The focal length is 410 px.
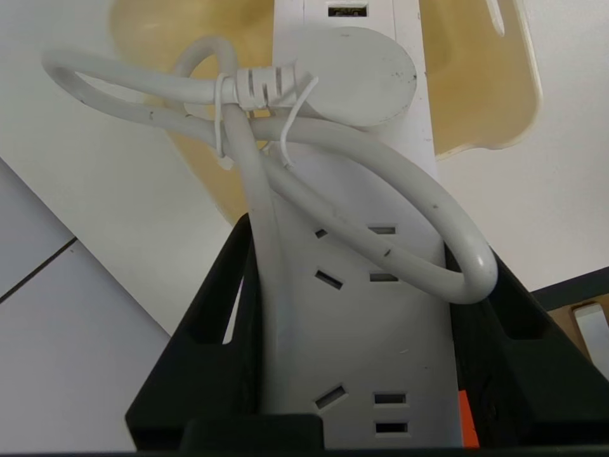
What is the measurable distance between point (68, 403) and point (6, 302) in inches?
3.24

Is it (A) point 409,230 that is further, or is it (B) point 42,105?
(B) point 42,105

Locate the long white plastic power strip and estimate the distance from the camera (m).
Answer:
[356, 331], 0.109 m

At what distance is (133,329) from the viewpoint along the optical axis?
36.7 centimetres

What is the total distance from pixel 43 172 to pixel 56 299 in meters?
0.100

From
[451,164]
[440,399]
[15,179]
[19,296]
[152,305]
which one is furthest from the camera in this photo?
[152,305]

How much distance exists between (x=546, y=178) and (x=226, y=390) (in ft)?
0.858

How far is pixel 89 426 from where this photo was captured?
0.298 meters

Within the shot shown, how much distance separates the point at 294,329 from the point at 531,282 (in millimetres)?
258

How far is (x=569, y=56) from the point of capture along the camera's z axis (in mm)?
226

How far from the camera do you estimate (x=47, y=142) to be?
0.314 meters

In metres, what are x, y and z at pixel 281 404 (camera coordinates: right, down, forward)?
(-0.006, 0.045, 0.105)

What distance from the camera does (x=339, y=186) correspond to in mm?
118

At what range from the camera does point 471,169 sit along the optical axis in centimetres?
26.8

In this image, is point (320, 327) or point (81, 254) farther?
point (81, 254)

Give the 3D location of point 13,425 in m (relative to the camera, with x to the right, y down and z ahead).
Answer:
(-0.181, 0.123, 0.257)

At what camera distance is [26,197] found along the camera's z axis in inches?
13.03

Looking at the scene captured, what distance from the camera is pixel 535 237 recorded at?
283 mm
